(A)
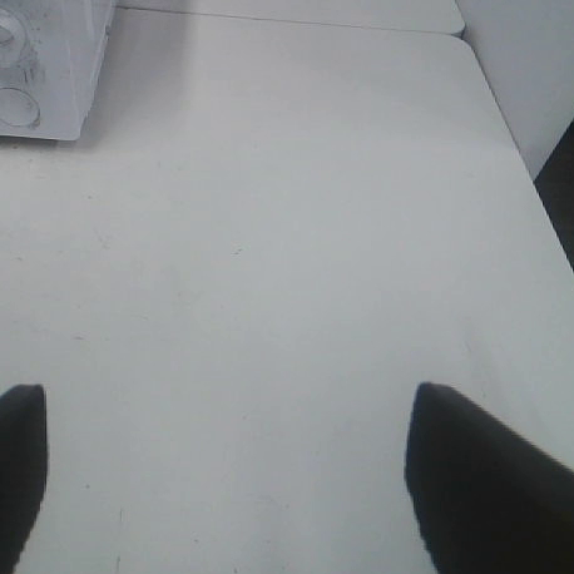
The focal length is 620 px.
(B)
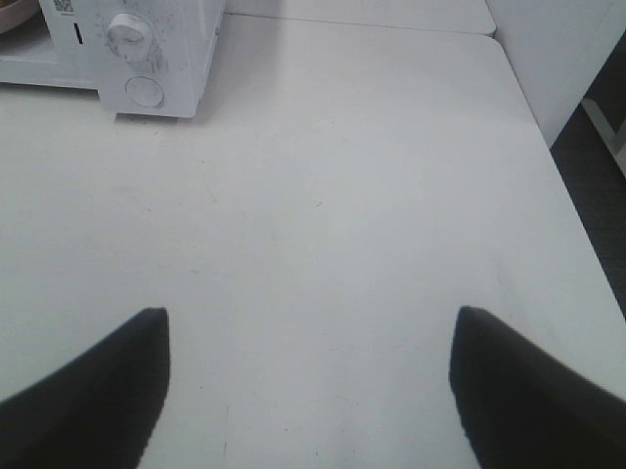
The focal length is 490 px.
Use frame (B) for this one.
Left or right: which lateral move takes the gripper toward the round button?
left

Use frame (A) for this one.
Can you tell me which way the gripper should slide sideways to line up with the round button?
left

